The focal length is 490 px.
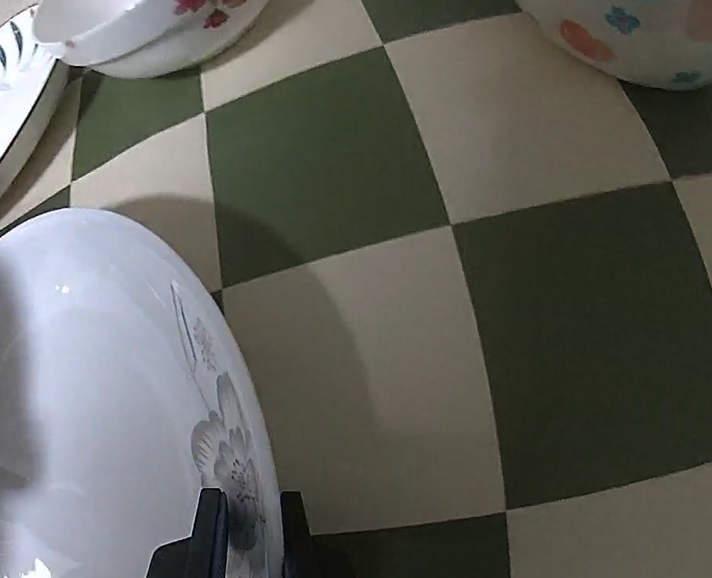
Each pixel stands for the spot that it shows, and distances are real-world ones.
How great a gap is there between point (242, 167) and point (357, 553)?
13.0 cm

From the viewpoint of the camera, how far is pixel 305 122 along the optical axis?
0.538 feet

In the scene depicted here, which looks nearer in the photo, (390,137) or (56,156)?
(390,137)

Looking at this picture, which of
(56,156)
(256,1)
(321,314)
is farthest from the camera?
(56,156)

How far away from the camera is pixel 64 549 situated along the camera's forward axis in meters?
0.133

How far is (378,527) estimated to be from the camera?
120 mm

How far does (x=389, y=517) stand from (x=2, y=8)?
44.9 centimetres

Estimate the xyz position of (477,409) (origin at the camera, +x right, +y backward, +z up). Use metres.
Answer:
(0.033, -0.122, -0.030)

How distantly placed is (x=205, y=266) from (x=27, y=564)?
0.137m

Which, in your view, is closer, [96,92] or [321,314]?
[321,314]

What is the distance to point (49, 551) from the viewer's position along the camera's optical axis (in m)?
0.134

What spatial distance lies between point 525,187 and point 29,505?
0.205 meters

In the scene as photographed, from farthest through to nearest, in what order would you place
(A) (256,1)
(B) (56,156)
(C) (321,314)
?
(B) (56,156) → (A) (256,1) → (C) (321,314)

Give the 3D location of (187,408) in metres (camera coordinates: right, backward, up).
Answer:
(-0.047, -0.129, -0.033)

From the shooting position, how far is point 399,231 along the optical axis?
0.467 ft

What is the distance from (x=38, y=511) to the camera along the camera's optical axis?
0.457 ft

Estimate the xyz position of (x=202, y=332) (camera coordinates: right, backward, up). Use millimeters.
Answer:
(-33, -102, -9)

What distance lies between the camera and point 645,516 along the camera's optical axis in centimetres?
10.1

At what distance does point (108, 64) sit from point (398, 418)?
0.164m

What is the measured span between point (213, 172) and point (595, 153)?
12.9cm

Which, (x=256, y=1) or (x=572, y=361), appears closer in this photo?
(x=572, y=361)

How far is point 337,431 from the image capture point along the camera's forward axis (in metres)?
0.131

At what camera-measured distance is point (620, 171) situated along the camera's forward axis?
0.129 metres
